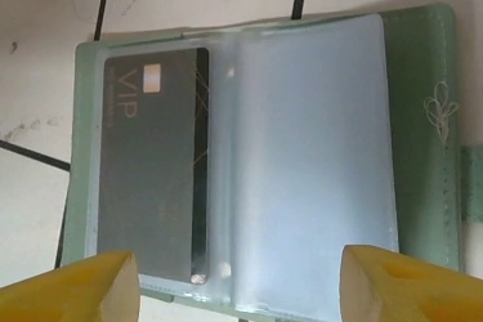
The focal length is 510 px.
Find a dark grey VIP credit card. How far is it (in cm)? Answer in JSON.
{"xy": [156, 94], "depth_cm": 20.0}
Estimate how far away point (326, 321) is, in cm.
15.8
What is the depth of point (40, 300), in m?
0.071
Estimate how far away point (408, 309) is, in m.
0.067
